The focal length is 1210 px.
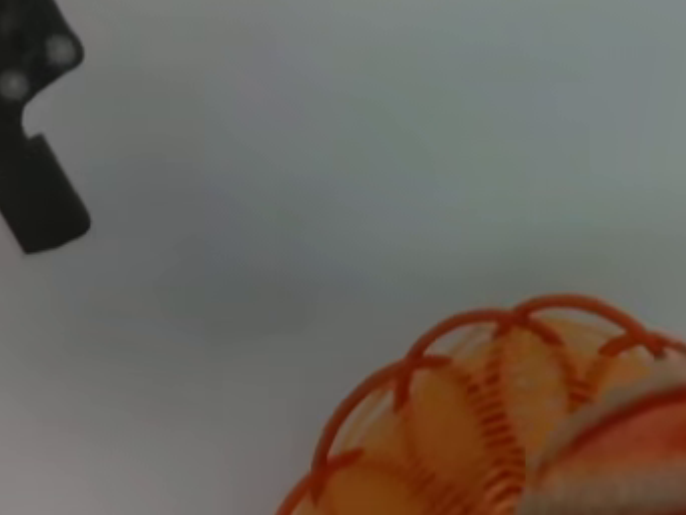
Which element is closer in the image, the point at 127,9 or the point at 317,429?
the point at 317,429

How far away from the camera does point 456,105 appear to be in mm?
343

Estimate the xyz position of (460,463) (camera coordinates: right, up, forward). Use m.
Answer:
(0.028, -0.050, 0.290)

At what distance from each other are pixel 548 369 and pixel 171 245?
0.351 feet

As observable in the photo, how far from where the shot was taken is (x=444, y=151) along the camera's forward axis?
1.108 ft

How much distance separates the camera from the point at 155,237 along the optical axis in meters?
0.329

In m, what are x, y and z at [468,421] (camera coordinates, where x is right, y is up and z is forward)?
(0.030, -0.039, 0.288)

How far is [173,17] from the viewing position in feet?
1.160

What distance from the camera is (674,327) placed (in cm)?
31.8

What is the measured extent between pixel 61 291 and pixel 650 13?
0.184 metres

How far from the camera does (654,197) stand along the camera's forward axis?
0.332 metres

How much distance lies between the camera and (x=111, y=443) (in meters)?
0.309

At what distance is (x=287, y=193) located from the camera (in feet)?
1.094

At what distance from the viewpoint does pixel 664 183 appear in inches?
13.14

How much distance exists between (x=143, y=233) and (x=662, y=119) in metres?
0.148

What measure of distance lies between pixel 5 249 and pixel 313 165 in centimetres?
8.3

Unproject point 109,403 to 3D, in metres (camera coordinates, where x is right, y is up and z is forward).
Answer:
(-0.058, -0.037, 0.313)

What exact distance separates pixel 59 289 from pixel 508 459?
124mm

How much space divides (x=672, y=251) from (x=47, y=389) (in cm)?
16.8
